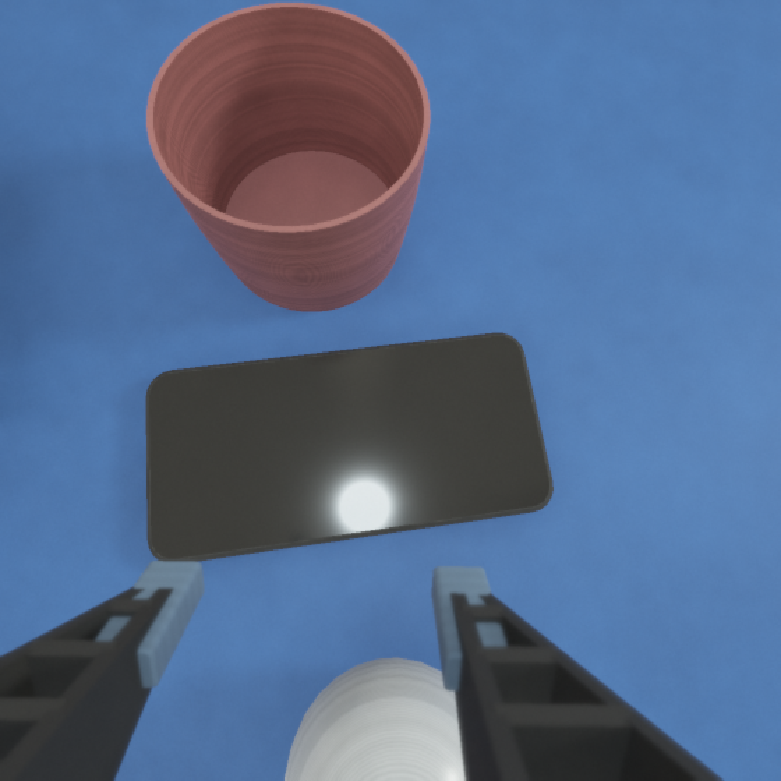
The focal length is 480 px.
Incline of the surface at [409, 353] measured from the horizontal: 1°
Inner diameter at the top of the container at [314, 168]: 8cm
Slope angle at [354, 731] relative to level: 50°
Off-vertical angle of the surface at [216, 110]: 3°
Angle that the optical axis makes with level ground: 75°
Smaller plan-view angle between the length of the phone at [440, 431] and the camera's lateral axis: 8°
